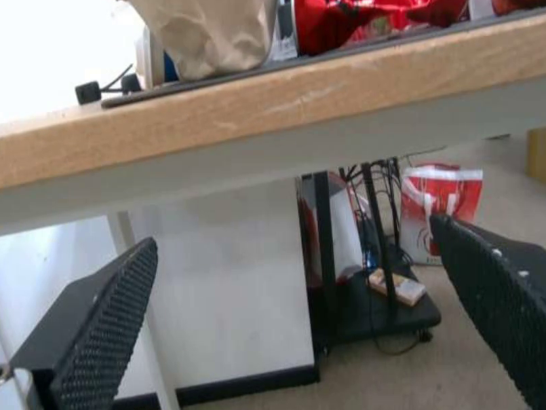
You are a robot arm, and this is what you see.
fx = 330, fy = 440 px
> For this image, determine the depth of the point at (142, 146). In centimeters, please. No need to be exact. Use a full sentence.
In camera coordinates, the point at (142, 146) has a depth of 17 centimeters.
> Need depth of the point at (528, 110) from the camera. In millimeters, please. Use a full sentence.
The point at (528, 110) lies at roughly 183 millimeters from the camera.
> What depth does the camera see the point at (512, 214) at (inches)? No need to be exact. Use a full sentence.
In this image, the depth of the point at (512, 214) is roughly 65 inches.
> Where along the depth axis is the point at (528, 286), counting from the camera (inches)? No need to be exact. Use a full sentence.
In camera coordinates, the point at (528, 286) has a depth of 3 inches.
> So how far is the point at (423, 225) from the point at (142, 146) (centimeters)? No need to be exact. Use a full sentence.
Between the point at (423, 225) and the point at (142, 146), the distance is 138 centimeters.
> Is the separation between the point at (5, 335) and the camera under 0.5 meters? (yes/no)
No
